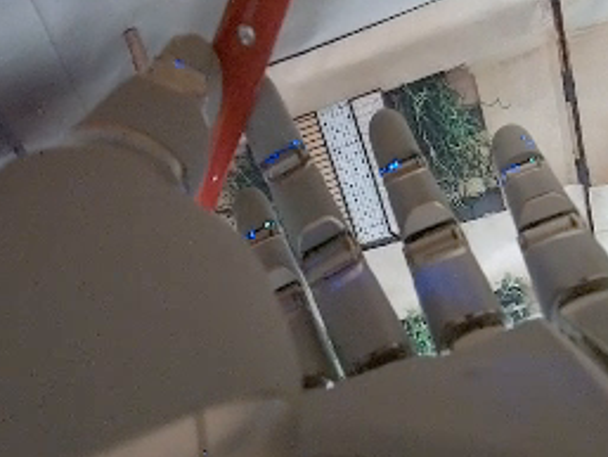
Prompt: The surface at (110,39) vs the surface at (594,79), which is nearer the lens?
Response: the surface at (594,79)

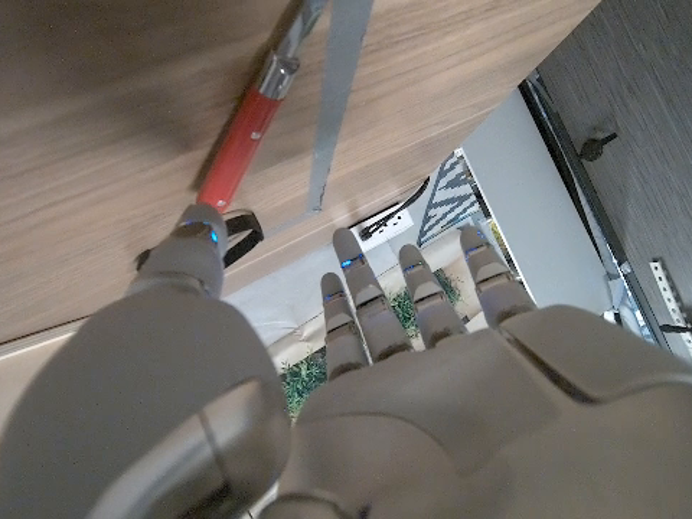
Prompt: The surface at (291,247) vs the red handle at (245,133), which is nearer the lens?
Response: the red handle at (245,133)

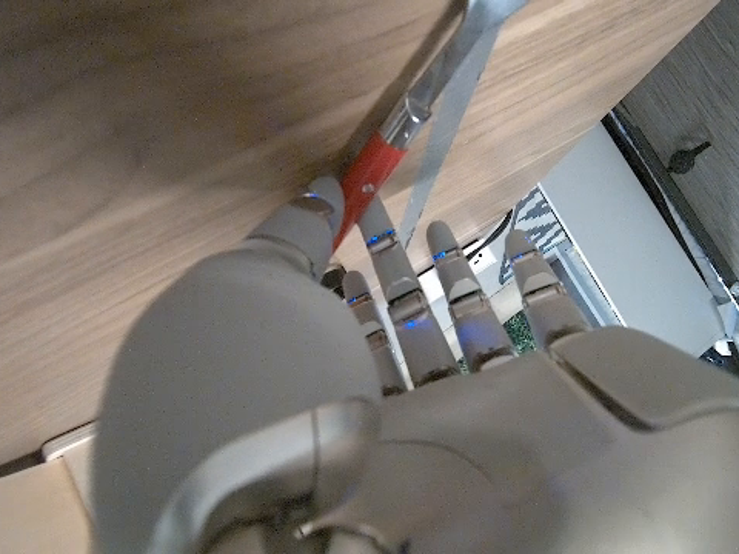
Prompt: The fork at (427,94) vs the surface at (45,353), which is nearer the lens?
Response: the fork at (427,94)

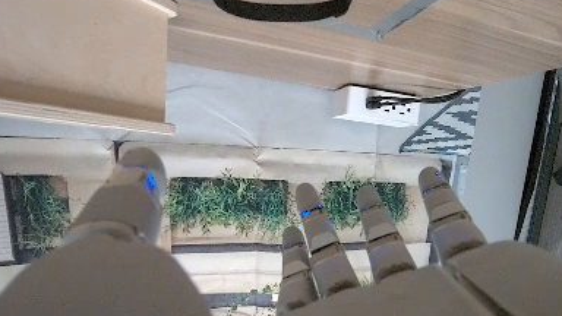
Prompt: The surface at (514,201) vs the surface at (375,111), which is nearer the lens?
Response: the surface at (375,111)

